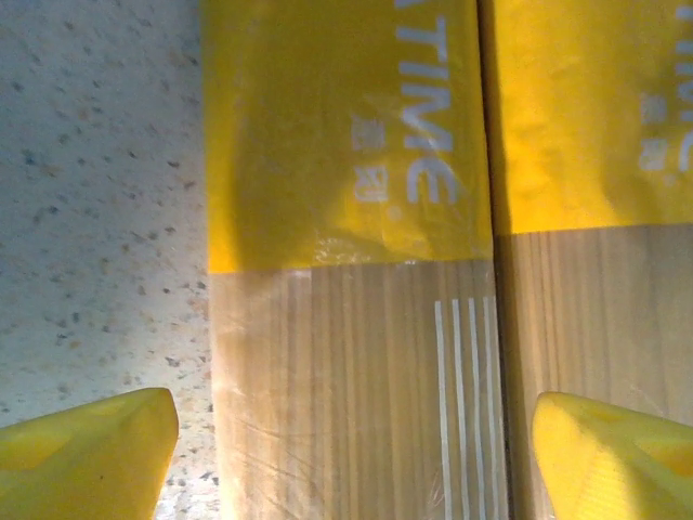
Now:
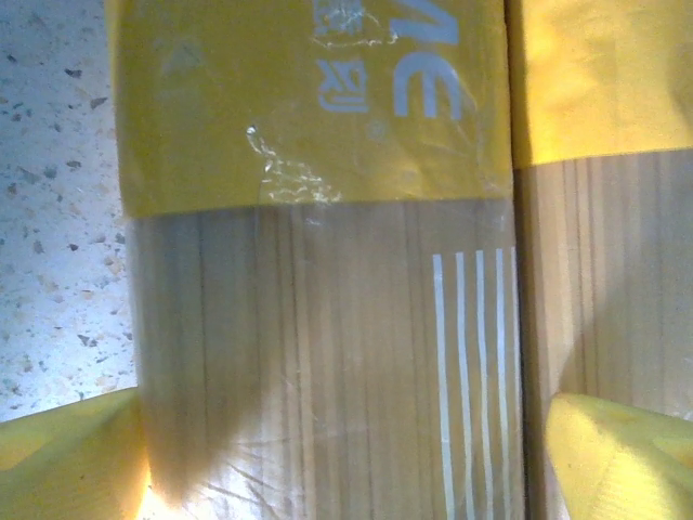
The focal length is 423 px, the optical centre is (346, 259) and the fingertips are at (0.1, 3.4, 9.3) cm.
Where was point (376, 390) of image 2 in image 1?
[395, 399]
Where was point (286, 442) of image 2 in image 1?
[327, 434]
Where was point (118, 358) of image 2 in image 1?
[194, 375]
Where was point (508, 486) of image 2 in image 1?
[493, 480]
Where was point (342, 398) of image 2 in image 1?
[369, 403]
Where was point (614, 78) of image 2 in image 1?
[562, 176]
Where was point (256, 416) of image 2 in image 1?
[306, 415]
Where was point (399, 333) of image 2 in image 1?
[410, 358]
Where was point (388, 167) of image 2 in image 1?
[403, 238]
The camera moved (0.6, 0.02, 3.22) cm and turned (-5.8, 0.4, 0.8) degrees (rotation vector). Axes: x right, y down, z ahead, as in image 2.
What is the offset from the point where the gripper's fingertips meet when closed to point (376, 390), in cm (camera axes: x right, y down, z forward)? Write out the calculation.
In image 1: (395, 399)
Lens distortion: small
Without the rotation = (395, 399) rotated by (5.8, -0.4, -0.8) degrees = (392, 352)
Shift in y = 352 − 390 = -38 px
Pixels from centre = 352 − 259 = 93 px
Depth = (focal length × move down − pixels from centre × move ahead) ÷ shift = (423 × 0.02 − 93 × 3.22) ÷ (-38) = (8.46 − 299.46) ÷ (-38) = -291 ÷ (-38) = 7.7 cm
Right of the camera = (x − centre x) × depth ÷ focal length = (376 − 346) × 7.7 ÷ 423 = 0.5 cm
Down from the camera = (y − centre y) × depth ÷ focal length = (390 − 259) × 7.7 ÷ 423 = 2.4 cm
From the fingertips = (right, down, depth) − fingertips = (0.5, 2.4, 7.7) − (0.1, 3.4, 9.3) = (0.4, -1.0, -1.6) cm
Would closing now pinch that exact spot? maybe
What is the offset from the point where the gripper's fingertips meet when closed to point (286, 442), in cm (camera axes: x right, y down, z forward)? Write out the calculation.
In image 1: (327, 434)
Lens distortion: small
Without the rotation = (327, 434) rotated by (5.8, -0.4, -0.8) degrees = (327, 386)
Shift in y = 386 − 442 = -56 px
Pixels from centre = 386 − 259 = 127 px
Depth = (focal length × move down − pixels from centre × move ahead) ÷ shift = (423 × 0.02 − 127 × 3.22) ÷ (-56) = (8.46 − 408.94) ÷ (-56) = -400.48 ÷ (-56) = 7.2 cm
Right of the camera = (x − centre x) × depth ÷ focal length = (286 − 346) × 7.2 ÷ 423 = -1.0 cm
Down from the camera = (y − centre y) × depth ÷ focal length = (442 − 259) × 7.2 ÷ 423 = 3.1 cm
From the fingertips = (right, down, depth) − fingertips = (-1.0, 3.1, 7.2) − (0.1, 3.4, 9.3) = (-1.1, -0.3, -2.1) cm
Would closing now pinch that exact spot? maybe
